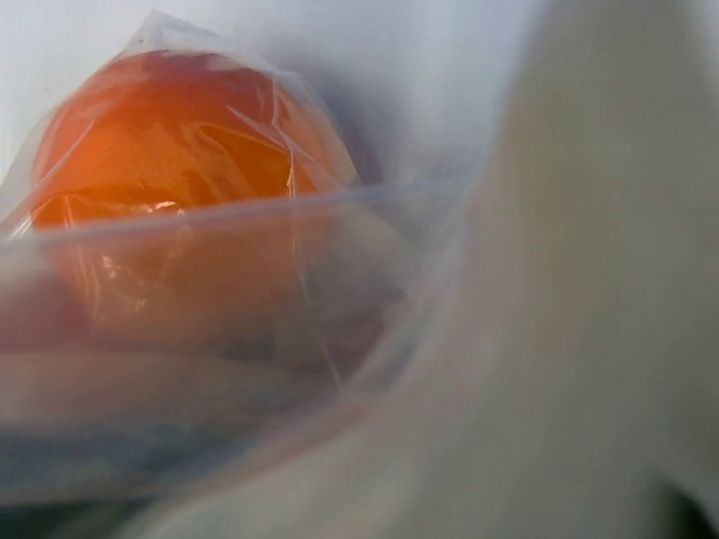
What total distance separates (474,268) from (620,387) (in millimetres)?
59

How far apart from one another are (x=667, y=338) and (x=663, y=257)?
0.025 m

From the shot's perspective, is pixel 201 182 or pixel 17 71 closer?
pixel 201 182

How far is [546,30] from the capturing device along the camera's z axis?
13.0 cm

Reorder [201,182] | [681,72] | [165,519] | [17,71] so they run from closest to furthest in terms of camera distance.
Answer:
[165,519], [201,182], [681,72], [17,71]

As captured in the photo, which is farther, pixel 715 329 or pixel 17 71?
pixel 17 71

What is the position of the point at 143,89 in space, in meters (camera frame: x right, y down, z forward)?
(-0.048, -0.041, 0.096)

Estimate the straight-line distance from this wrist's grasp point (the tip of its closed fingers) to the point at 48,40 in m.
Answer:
0.160

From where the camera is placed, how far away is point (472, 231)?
5.56 inches

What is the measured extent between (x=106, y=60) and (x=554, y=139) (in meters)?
0.162

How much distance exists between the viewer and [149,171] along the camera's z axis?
0.091 meters

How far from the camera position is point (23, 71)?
171mm

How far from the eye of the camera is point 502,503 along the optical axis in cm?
7.3

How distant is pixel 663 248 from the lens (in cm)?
13.1

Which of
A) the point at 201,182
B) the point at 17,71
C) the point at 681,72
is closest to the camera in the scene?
the point at 201,182

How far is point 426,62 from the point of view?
5.45 inches

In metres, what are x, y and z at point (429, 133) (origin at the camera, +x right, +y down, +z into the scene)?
(0.023, -0.045, 0.141)

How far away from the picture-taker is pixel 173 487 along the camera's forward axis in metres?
0.066

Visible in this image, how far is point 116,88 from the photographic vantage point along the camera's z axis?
0.098 meters

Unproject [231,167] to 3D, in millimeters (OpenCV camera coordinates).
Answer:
(-28, -23, 95)

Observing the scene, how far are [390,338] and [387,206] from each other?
4.4cm

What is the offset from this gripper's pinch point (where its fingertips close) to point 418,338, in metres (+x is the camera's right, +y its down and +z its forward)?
(0.023, 0.002, -0.002)

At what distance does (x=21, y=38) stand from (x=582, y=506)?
9.07 inches

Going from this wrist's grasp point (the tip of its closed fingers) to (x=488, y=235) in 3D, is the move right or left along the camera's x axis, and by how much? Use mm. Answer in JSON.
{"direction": "right", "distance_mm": 45}

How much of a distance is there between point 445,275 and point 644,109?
75 millimetres

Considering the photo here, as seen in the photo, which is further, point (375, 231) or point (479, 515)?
point (375, 231)

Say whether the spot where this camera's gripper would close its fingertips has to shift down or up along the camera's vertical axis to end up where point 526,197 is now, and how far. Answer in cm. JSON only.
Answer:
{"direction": "up", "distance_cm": 4.4}
